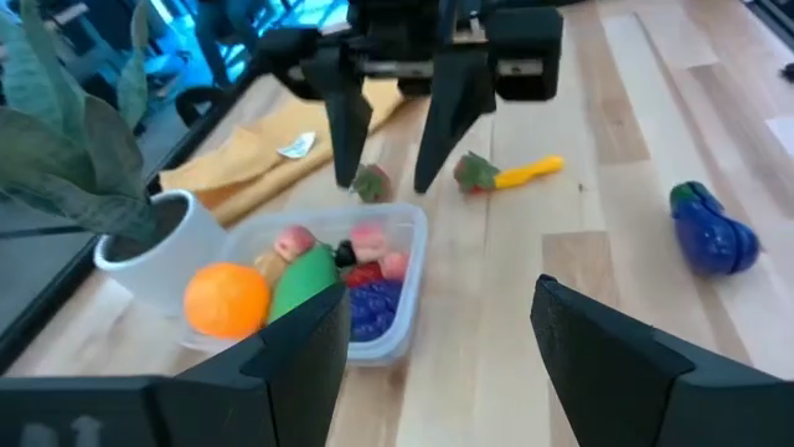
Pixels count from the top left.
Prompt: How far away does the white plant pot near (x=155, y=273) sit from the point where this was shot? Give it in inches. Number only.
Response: 13

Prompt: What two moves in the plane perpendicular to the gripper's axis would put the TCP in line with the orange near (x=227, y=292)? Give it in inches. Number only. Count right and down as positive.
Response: [-5, 3]

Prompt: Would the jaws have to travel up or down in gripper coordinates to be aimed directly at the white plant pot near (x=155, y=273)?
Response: down

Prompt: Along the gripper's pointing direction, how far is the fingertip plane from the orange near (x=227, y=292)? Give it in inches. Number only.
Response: 5

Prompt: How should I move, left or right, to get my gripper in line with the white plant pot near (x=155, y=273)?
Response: left

